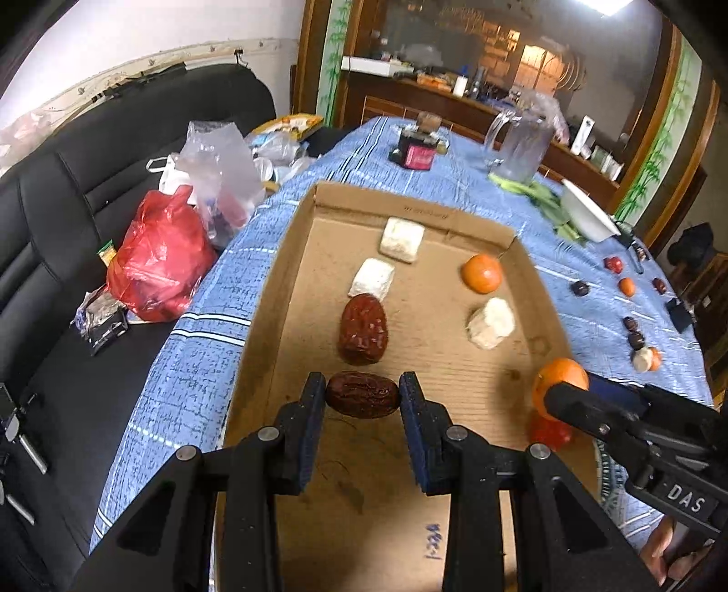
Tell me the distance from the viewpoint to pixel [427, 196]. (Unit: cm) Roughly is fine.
Depth: 31 cm.
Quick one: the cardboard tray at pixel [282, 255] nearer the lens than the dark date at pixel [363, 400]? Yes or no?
no
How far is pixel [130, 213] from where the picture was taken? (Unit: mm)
About 553 mm.
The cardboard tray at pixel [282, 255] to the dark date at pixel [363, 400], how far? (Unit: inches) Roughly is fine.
The distance is about 4 in.
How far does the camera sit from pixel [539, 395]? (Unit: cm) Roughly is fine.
That's 13 cm.
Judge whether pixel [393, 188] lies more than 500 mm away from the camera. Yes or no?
no
